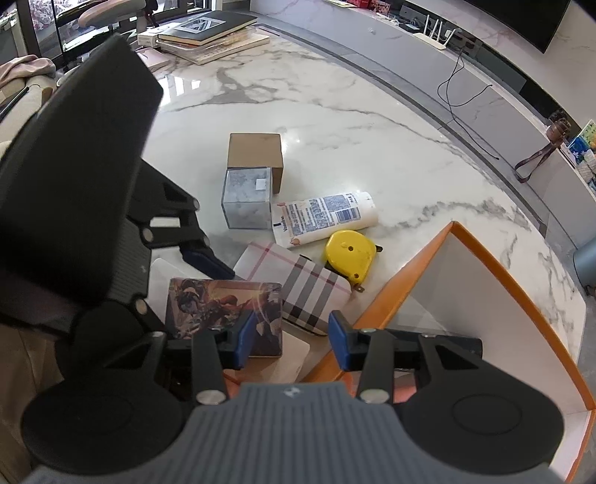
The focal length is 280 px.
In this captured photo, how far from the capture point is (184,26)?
0.447m

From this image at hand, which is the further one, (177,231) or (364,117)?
(364,117)

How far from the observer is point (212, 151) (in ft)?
1.094

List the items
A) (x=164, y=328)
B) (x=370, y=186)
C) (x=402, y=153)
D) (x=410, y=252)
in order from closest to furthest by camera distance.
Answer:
(x=164, y=328), (x=410, y=252), (x=370, y=186), (x=402, y=153)

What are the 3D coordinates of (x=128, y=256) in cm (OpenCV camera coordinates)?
(-7.8, 0.3, 11.6)

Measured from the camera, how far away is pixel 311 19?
1503 millimetres

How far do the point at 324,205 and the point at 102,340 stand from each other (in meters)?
0.244

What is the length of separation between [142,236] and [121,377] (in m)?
0.089

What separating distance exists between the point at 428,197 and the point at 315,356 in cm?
26.1

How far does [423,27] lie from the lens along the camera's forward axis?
1.160 m

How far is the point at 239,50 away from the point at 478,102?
1.331m

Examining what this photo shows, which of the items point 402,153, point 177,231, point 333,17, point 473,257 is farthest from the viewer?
point 333,17

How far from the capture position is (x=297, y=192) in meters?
0.319

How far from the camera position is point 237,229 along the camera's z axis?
0.285m

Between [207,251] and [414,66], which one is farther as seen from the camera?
[414,66]

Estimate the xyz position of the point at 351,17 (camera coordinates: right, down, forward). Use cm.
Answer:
(36.9, -150.8, 130.1)

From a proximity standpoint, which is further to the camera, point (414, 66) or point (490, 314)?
point (414, 66)

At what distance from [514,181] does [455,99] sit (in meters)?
0.559

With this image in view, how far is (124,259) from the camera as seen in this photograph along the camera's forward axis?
4.43 inches

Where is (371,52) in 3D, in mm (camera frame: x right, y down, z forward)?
(496, -1258, 1394)

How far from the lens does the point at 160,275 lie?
219mm

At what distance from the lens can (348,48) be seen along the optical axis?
1.489 metres

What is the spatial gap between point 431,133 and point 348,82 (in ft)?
0.625
